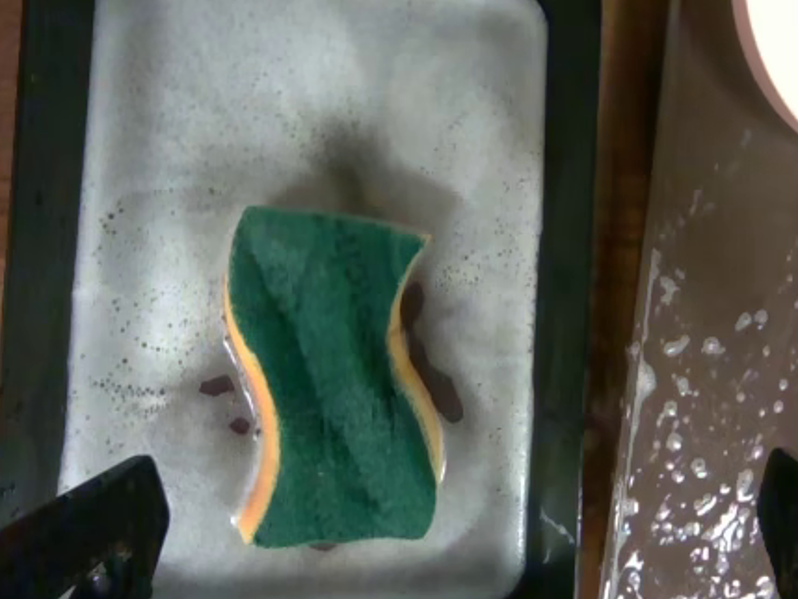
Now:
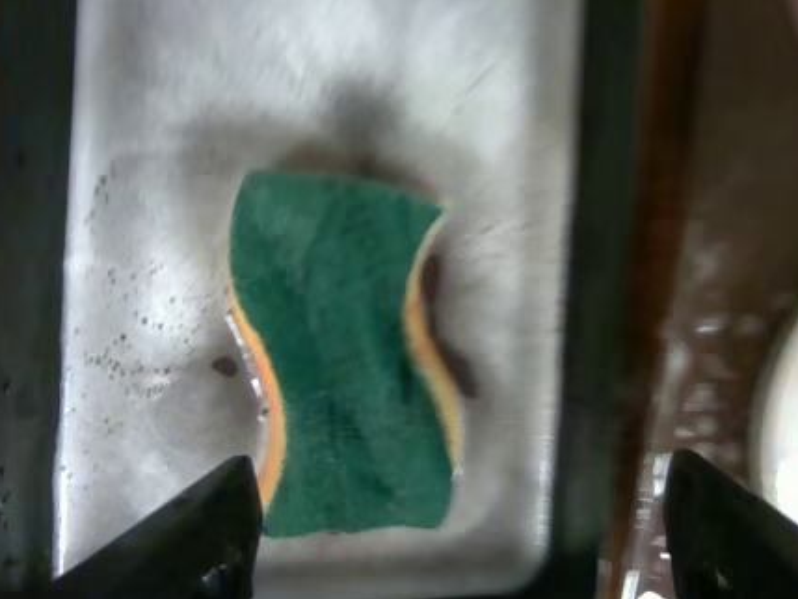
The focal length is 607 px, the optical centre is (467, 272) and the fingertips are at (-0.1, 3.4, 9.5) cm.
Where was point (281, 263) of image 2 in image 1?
[275, 291]
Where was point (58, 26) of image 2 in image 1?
[74, 79]
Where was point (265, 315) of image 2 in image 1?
[260, 339]
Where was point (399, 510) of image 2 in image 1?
[384, 522]
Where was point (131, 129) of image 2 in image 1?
[137, 169]
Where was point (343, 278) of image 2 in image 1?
[331, 304]
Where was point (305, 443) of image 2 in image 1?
[297, 458]
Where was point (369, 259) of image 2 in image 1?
[356, 287]
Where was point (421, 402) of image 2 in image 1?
[403, 418]
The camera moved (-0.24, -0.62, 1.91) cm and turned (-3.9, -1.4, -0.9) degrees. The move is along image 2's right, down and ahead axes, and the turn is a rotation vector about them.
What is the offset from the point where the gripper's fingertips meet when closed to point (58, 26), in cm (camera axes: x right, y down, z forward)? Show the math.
In image 1: (74, 79)
Lens distortion: small
Corrected for the turn = (74, 79) rotated by (3.9, 1.4, 0.9) degrees = (89, 30)
Shift in x = 89 - 58 = 31 px
Pixels from centre = 89 - 467 = -378 px
Depth = (focal length * move right - pixels from centre * move ahead) / shift = (607 * (-0.24) - (-378) * 1.91) / 31 = (-145.68 - (-721.98)) / 31 = 576.3 / 31 = 18.6 cm
Right of the camera: about -12.7 cm
Down from the camera: about -7.7 cm
Offset = (right, down, depth) - fingertips = (-12.7, -7.7, 18.6) - (-0.1, 3.4, 9.5) = (-12.6, -11.1, 9.1) cm
Would closing now pinch that exact spot? no
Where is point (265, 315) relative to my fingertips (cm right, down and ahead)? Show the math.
In image 1: (260, 339)
Lens distortion: small
Corrected for the turn = (260, 339) rotated by (3.9, 1.4, 0.9) degrees = (277, 294)
Shift in y = 294 - 315 = -21 px
Pixels from centre = 294 - 272 = 22 px
Depth = (focal length * move down - pixels from centre * move ahead) / shift = (607 * (-0.62) - 22 * 1.91) / (-21) = (-376.34 - 42.02) / (-21) = -418.36 / (-21) = 19.9 cm
Right of the camera = (x - centre x) * depth / focal length = (265 - 467) * 19.9 / 607 = -6.6 cm
Down from the camera = (y - centre y) * depth / focal length = (315 - 272) * 19.9 / 607 = 1.4 cm
Offset = (right, down, depth) - fingertips = (-6.6, 1.4, 19.9) - (-0.1, 3.4, 9.5) = (-6.5, -2.0, 10.4) cm
Would closing now pinch that exact spot? no
